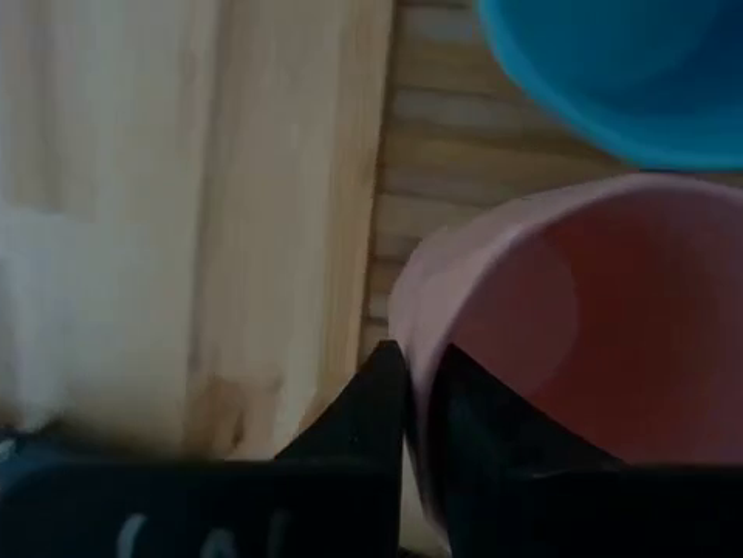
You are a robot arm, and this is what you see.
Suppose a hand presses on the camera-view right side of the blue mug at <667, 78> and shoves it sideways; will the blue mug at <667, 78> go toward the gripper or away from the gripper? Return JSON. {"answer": "toward the gripper"}
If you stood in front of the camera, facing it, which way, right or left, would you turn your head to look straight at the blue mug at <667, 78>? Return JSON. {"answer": "left"}
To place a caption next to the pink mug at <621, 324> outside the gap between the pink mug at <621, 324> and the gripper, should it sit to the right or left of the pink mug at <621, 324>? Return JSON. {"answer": "right"}
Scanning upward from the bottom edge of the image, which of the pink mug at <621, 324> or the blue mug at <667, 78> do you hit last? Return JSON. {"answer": "the blue mug"}
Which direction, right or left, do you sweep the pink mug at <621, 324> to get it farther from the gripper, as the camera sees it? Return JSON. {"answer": "right"}
